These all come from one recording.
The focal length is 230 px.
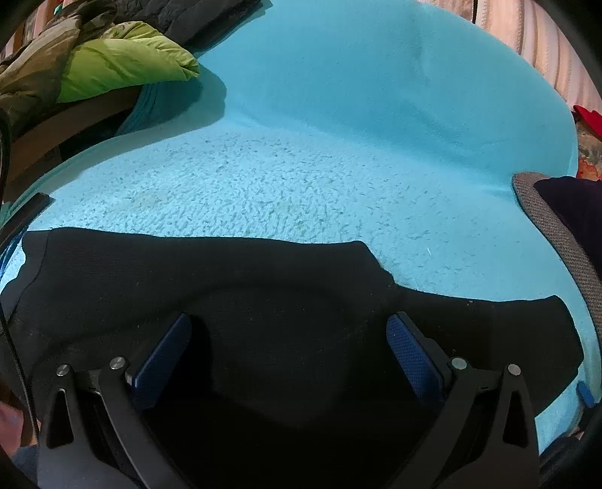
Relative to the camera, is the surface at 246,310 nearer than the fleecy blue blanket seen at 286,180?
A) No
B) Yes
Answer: B) Yes
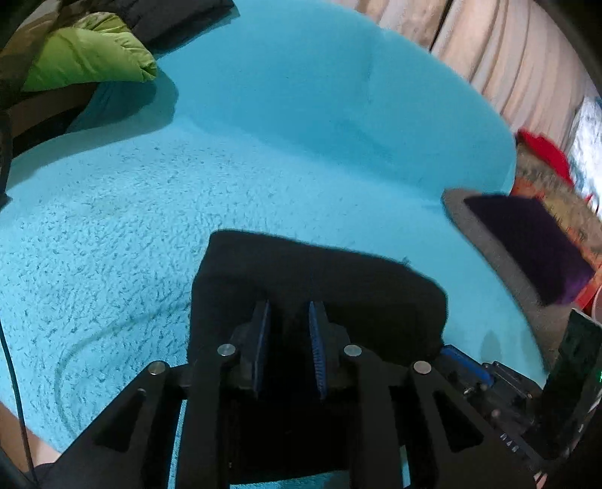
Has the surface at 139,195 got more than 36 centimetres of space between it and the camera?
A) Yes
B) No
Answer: B) No
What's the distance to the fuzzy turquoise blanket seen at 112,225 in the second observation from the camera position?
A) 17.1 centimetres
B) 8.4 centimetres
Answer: A) 17.1 centimetres
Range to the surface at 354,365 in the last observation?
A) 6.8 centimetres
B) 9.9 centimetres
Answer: A) 6.8 centimetres
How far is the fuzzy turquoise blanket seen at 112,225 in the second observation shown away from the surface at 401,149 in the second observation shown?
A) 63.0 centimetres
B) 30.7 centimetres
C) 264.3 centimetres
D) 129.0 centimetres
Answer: A) 63.0 centimetres
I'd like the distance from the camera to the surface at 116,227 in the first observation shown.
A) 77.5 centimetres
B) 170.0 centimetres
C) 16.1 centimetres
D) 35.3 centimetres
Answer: C) 16.1 centimetres
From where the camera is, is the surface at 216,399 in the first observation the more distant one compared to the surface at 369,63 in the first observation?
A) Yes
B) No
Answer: B) No
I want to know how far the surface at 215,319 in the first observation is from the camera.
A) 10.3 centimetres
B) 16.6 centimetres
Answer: A) 10.3 centimetres
